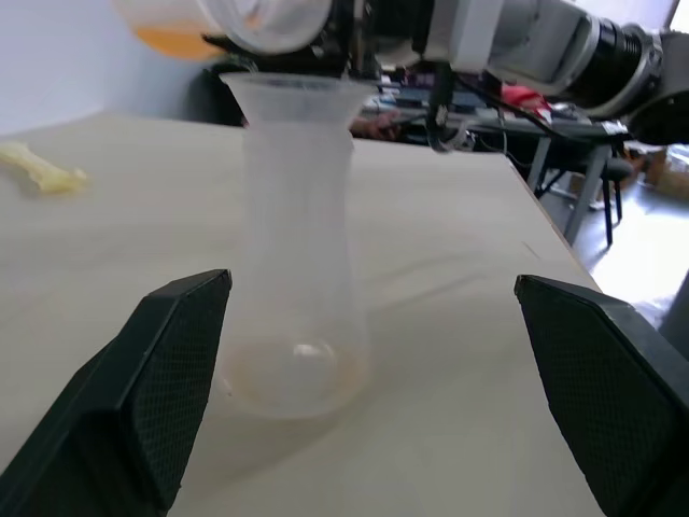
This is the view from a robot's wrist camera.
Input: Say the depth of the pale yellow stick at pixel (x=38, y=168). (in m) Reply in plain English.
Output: Somewhere near 0.453 meters.
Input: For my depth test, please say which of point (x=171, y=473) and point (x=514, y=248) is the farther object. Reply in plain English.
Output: Farther: point (x=514, y=248)
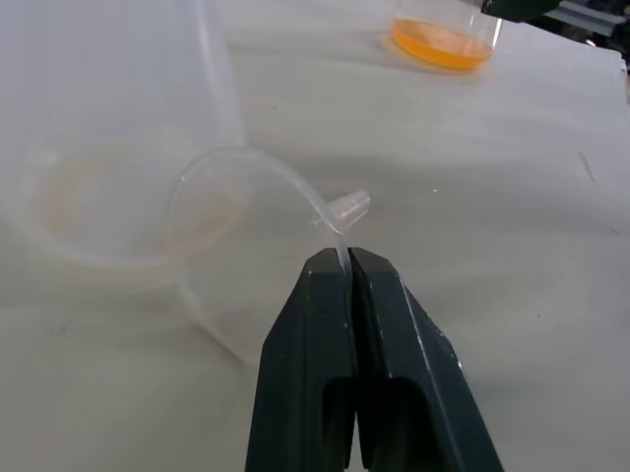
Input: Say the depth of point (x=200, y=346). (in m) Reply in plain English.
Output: Somewhere near 0.105 meters.
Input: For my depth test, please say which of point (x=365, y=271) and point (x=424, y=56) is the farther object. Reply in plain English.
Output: Farther: point (x=424, y=56)
